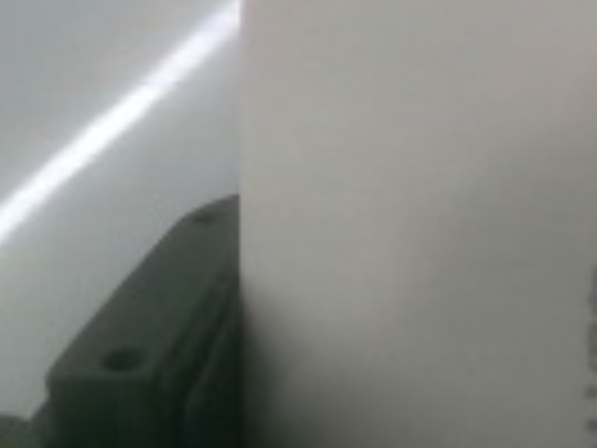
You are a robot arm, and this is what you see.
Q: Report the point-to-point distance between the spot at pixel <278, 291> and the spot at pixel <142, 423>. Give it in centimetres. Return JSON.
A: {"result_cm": 1.9}
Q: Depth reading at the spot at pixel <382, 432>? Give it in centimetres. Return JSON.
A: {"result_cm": 8.6}
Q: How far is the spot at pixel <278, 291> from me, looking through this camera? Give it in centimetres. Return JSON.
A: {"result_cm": 8.9}
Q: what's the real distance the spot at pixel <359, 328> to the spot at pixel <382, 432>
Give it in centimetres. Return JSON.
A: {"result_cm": 0.9}
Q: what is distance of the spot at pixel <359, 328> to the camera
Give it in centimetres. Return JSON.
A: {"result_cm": 8.7}
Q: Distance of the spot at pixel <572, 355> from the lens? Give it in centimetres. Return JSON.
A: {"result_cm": 8.3}
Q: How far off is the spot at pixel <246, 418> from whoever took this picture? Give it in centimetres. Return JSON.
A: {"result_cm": 9.0}
